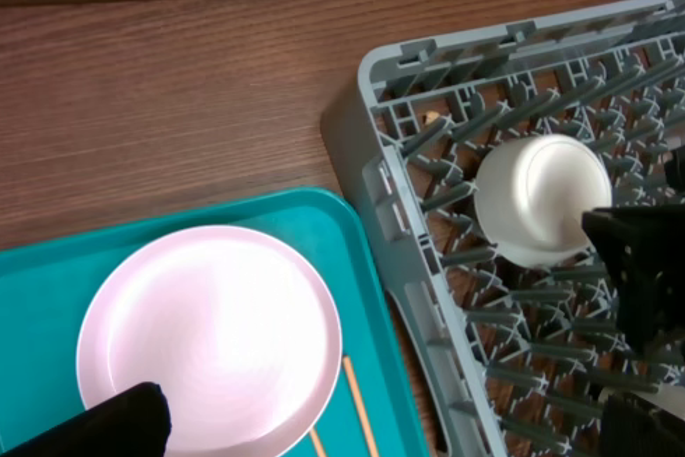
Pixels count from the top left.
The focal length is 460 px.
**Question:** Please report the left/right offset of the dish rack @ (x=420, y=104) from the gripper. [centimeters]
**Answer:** Best guess: 3.2 cm to the right.

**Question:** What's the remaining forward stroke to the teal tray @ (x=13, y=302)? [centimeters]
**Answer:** About 19.5 cm, forward only.

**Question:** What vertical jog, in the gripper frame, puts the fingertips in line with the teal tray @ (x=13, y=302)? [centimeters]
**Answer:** Shift 10.2 cm down.

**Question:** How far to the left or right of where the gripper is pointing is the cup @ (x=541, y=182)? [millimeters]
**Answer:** Best guess: 121 mm to the right.

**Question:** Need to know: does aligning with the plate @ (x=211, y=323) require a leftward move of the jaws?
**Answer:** Yes.

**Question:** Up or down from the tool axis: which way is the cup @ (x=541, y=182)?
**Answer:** In the gripper frame, pointing straight at the cup @ (x=541, y=182) requires the gripper to move down.

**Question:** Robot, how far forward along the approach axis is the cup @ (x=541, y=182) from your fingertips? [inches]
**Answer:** That'd be 10.6 in.

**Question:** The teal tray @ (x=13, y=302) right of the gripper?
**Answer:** No.

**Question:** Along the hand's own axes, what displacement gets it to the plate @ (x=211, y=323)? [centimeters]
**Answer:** It's 13.5 cm to the left, 13.6 cm down and 21.9 cm forward in the gripper's frame.

